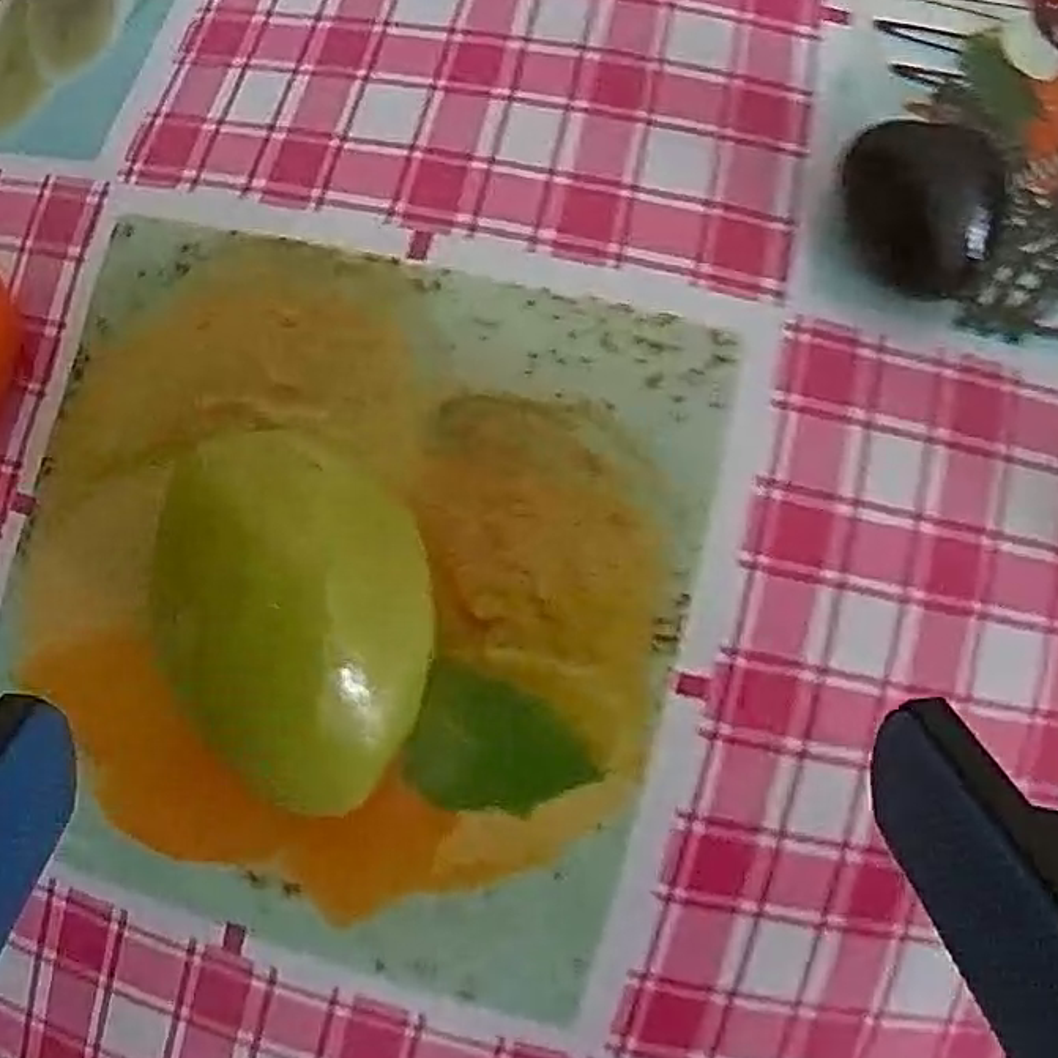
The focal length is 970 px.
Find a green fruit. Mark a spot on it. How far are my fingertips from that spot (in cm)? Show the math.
Where the fingertips would meet: at (472, 696), depth ≈ 12.9 cm
Green fruit: at (295, 617), depth ≈ 11.9 cm
Ahead = object depth − fingertip depth = 11.9 − 12.9 = -1.0 cm
Right of the fingertips ≈ -2.2 cm
Down from the fingertips ≈ -1.3 cm
Distance = √(ahead² + right² + down²) = √((-1.0)² + (-2.2)² + (-1.3)²) = 2.7 cm
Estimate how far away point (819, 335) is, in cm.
15.1
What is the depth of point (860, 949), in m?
0.127
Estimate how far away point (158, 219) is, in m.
0.170
